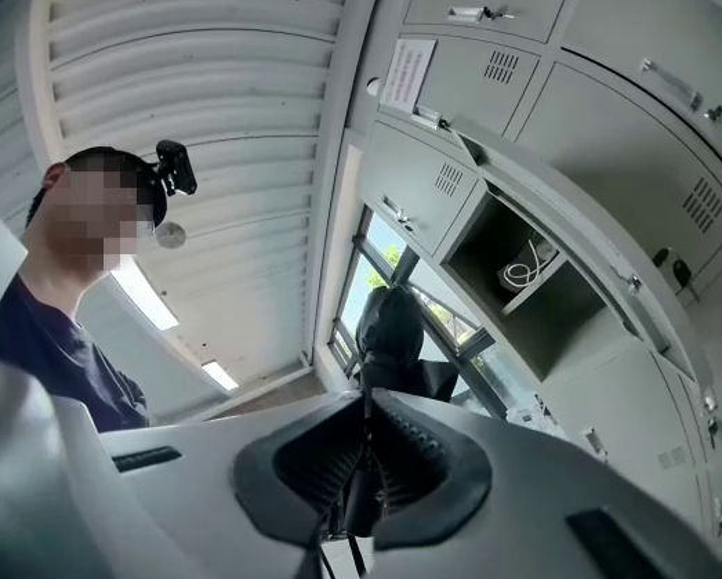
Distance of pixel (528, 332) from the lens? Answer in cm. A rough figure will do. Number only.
47
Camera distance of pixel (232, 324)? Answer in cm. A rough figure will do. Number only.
242
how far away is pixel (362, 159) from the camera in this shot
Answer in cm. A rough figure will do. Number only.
67
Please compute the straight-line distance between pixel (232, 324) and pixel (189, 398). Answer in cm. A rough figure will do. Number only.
189
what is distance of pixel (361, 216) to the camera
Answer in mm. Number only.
1985
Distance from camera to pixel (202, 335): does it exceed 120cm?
yes
